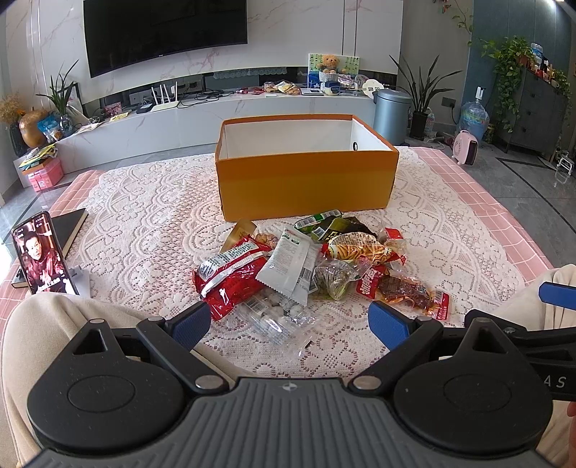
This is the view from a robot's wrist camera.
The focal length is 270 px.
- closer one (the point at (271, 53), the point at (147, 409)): the point at (147, 409)
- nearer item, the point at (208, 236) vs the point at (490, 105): the point at (208, 236)
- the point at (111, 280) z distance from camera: 33.3 cm
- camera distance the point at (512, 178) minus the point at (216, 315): 121.8 cm
